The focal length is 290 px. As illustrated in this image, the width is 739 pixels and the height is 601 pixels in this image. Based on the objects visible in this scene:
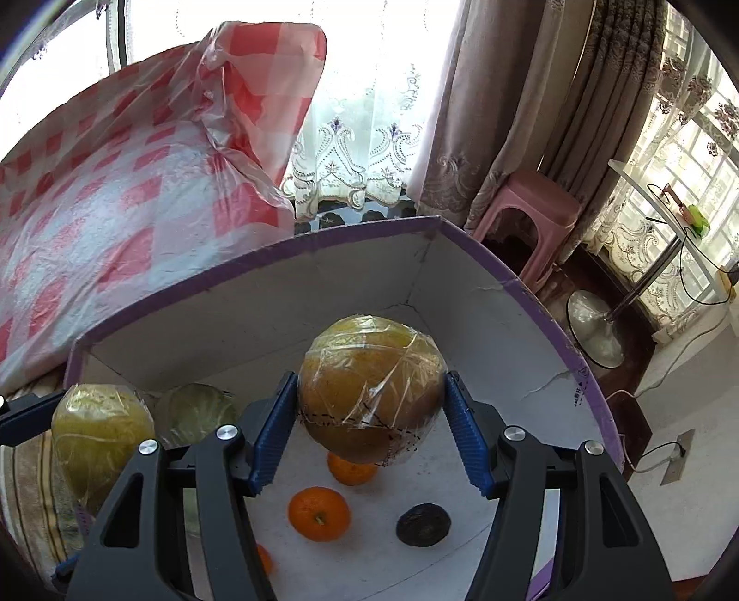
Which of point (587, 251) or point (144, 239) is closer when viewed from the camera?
point (144, 239)

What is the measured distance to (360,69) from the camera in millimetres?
651

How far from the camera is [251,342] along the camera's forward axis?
0.747 ft

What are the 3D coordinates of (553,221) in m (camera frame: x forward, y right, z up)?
(0.745, 0.579, 0.271)

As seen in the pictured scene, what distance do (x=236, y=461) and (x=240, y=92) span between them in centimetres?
34.2

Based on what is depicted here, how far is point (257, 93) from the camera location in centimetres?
24.2

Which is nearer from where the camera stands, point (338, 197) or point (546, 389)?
point (546, 389)

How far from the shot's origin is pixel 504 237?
1227 millimetres

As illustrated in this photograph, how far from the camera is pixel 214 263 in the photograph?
0.165 m

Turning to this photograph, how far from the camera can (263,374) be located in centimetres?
24.0

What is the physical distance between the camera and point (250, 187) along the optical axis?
20.8 centimetres

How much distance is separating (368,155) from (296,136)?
0.706 m

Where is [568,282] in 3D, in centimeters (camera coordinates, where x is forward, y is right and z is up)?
(124.8, 104.9, 13.1)

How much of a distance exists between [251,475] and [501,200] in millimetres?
1016

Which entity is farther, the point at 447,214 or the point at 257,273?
the point at 447,214

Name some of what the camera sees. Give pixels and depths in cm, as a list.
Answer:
- dark fruit [423, 525]: 15.9 cm
- pink stool [543, 196]: 76.8 cm
- fan stand [596, 328]: 103.3 cm
- box [550, 319]: 16.8 cm

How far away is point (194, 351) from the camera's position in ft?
0.642

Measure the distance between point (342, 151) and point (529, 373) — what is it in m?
0.969
